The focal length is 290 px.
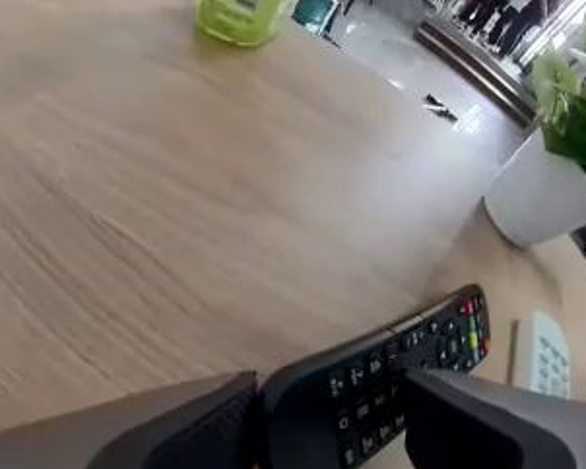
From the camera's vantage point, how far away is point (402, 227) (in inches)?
7.42

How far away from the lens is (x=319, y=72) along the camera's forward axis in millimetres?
261

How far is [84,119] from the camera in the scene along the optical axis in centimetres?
14.2

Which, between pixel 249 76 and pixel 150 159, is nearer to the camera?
pixel 150 159

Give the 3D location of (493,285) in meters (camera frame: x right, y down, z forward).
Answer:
(0.155, 0.041, 0.196)

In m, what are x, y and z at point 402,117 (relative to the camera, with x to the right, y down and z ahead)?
(0.112, -0.123, 0.279)

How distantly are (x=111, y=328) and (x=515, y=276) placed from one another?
286mm

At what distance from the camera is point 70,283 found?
0.103 m

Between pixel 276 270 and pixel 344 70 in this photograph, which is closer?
pixel 276 270

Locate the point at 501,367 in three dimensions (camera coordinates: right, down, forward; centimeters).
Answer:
(13.8, 9.2, 15.9)

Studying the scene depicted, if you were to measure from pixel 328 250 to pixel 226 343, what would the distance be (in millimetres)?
72

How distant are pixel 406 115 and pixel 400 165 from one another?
0.318 feet

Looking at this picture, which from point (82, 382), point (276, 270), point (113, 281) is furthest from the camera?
point (276, 270)

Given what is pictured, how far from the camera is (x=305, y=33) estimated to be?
0.304m

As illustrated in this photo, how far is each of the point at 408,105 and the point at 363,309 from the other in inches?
10.22

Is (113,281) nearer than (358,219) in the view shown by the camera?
Yes

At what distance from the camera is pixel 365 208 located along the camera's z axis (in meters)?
0.184

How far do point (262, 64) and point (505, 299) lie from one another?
10.97 inches

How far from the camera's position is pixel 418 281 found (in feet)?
0.555

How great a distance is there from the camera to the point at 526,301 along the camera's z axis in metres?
0.203

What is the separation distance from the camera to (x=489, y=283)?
0.640ft

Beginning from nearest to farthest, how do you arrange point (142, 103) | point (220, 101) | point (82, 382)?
point (82, 382) < point (142, 103) < point (220, 101)

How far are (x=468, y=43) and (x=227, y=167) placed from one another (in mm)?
4096
